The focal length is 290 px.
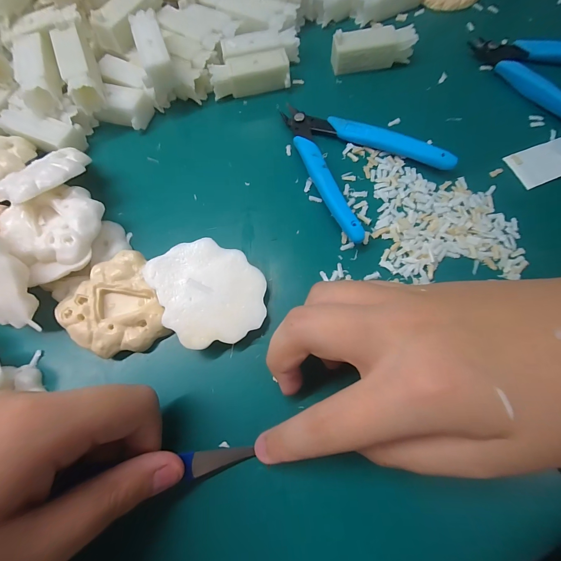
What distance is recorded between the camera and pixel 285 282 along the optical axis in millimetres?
177

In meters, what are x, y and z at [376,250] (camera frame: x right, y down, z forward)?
(0.060, -0.019, 0.180)

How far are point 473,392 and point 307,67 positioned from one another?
0.261 m

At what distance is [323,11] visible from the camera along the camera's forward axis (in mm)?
244

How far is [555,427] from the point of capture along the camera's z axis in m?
0.093

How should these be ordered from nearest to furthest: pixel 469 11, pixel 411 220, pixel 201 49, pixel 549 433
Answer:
pixel 549 433 → pixel 411 220 → pixel 201 49 → pixel 469 11

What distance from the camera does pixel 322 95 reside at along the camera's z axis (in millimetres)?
230

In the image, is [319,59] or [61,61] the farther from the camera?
[319,59]

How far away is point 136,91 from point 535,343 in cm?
28.1

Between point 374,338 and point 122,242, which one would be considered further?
point 122,242

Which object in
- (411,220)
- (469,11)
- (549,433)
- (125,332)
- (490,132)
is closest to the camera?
(549,433)

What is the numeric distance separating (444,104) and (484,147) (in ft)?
0.152

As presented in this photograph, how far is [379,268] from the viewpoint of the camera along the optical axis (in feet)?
0.576

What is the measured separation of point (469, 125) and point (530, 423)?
20.7cm

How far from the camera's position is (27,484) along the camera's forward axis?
9.1cm

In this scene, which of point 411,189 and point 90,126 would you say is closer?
point 411,189

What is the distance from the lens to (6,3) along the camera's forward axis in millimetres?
208

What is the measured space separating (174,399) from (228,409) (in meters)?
0.031

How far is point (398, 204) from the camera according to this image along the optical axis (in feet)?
0.621

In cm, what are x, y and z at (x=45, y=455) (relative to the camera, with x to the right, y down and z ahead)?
(-7.7, 5.8, 9.4)

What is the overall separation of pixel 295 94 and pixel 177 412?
0.245 meters

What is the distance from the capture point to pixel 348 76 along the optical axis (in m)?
0.234

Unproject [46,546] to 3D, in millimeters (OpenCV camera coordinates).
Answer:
(-75, 85, 91)
